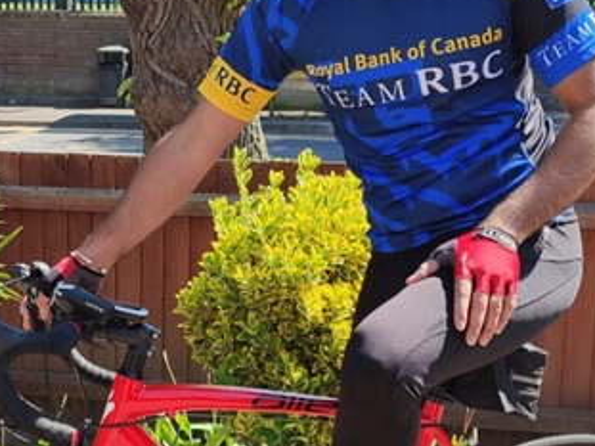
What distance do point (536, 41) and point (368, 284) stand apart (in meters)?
0.74

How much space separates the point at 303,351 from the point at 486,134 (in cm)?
126

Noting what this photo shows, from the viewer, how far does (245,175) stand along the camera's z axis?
3.85 m

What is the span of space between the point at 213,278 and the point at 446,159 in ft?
4.33

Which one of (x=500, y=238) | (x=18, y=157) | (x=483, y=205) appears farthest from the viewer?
(x=18, y=157)

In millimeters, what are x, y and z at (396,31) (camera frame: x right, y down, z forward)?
(215, -419, 2469)

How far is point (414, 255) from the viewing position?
268cm

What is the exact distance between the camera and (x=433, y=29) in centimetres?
244

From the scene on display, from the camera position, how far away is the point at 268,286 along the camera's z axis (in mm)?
3505

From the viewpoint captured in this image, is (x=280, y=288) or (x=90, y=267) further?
(x=280, y=288)

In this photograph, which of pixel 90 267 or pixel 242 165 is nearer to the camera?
pixel 90 267

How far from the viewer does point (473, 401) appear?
2609mm

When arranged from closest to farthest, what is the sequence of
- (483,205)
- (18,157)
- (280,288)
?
(483,205) < (280,288) < (18,157)

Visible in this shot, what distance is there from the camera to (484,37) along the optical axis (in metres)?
2.44

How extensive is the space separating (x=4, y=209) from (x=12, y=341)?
7.85 feet

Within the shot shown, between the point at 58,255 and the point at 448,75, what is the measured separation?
2.49m

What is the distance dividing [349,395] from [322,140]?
488 inches

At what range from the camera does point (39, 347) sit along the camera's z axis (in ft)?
7.37

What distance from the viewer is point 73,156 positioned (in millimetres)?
4512

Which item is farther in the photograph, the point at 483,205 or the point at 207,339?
the point at 207,339

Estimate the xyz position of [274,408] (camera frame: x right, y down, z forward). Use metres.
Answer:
(-0.05, 0.42, 2.55)

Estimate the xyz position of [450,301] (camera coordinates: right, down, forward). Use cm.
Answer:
(31, 16, 230)

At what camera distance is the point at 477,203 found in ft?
8.46
